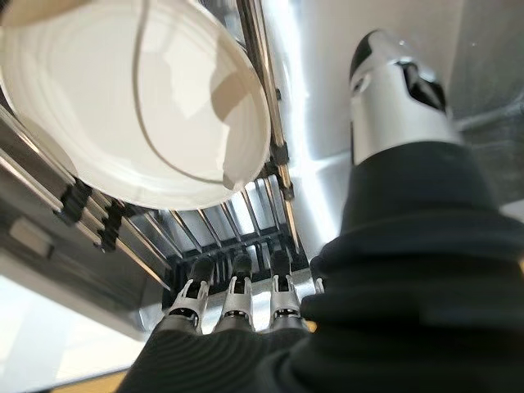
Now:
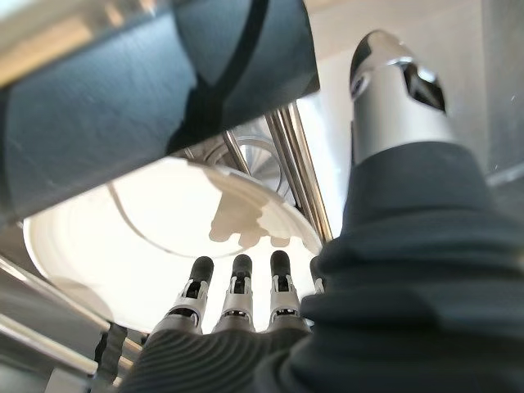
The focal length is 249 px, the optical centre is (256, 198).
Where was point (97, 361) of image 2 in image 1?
[62, 200]
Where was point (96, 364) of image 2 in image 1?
[61, 202]
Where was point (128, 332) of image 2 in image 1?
[92, 189]
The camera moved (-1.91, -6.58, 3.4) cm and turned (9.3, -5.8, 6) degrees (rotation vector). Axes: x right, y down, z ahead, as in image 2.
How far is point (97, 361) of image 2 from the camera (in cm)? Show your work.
Same point in image 1: (62, 200)
Lens distortion: small
With the camera's turn undone = (62, 200) rotated by (-9.3, 5.8, -6) degrees = (100, 257)
Disparity in y = 257 - 361 = -104 px
Pixels from centre = 257 - 198 = 59 px
Depth = (focal length * move down - pixels from centre * move ahead) / disparity = (249 * (-6.58) - 59 * 3.4) / (-104) = (-1638.42 - 200.6) / (-104) = -1839.02 / (-104) = 17.7 cm
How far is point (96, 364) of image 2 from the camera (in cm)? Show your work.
Same point in image 1: (61, 202)
Lens distortion: small
With the camera's turn undone = (61, 202) rotated by (-9.3, 5.8, -6) degrees = (99, 259)
Disparity in y = 259 - 364 = -105 px
Pixels from centre = 259 - 198 = 61 px
Depth = (focal length * move down - pixels from centre * move ahead) / disparity = (249 * (-6.58) - 61 * 3.4) / (-105) = (-1638.42 - 207.4) / (-105) = -1845.82 / (-105) = 17.6 cm
